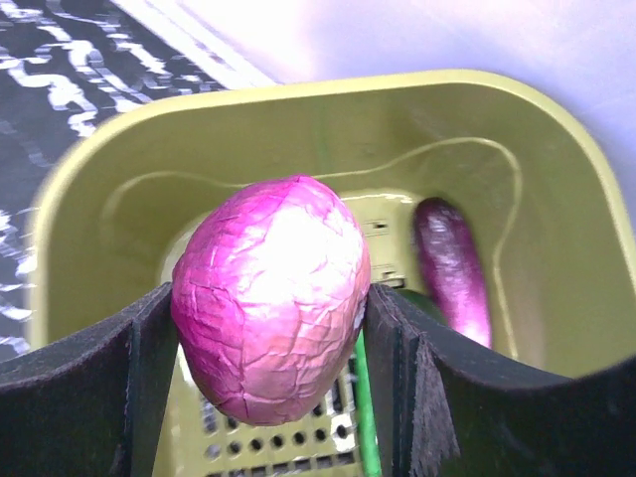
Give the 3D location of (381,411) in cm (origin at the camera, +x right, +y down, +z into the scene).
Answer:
(1.7, 4.8, 12.0)

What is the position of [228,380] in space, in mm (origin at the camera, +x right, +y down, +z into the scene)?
(-24, 37, 112)

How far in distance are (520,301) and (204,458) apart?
245mm

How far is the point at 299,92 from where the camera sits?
20.5cm

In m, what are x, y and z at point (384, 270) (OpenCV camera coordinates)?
(0.051, 0.025, 0.339)

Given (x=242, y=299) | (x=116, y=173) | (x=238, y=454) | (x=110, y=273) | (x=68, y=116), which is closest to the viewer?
(x=242, y=299)

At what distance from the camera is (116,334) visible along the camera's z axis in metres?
0.091

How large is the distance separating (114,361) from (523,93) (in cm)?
21.4

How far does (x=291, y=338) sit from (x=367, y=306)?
35 mm

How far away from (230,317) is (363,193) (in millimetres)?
249

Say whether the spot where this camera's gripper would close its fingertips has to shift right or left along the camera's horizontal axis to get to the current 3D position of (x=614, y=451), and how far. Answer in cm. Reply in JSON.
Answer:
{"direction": "right", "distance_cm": 4.3}

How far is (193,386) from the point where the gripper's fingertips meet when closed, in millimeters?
203

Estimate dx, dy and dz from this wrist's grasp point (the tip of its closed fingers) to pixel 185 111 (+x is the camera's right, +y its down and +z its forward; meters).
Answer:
(-0.047, -0.078, 0.050)

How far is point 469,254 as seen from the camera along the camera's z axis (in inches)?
12.11

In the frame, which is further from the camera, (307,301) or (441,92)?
(441,92)

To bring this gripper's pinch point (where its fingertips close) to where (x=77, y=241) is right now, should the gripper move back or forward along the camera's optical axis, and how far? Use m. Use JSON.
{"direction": "forward", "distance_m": 0.064}

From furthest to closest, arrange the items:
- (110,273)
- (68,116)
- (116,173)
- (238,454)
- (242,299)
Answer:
(68,116), (238,454), (110,273), (116,173), (242,299)

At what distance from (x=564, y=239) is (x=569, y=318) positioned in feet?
0.150

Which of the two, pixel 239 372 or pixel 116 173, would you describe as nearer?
pixel 239 372

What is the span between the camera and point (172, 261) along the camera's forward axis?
0.326m

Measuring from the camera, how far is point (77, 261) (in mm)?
214

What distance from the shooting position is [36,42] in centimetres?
37.8

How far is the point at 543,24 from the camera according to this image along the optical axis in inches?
8.10

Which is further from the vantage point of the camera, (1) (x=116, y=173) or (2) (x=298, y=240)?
(1) (x=116, y=173)

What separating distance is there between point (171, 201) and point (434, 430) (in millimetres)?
242

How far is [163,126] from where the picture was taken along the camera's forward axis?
20.5cm

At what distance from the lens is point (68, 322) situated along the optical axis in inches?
7.91
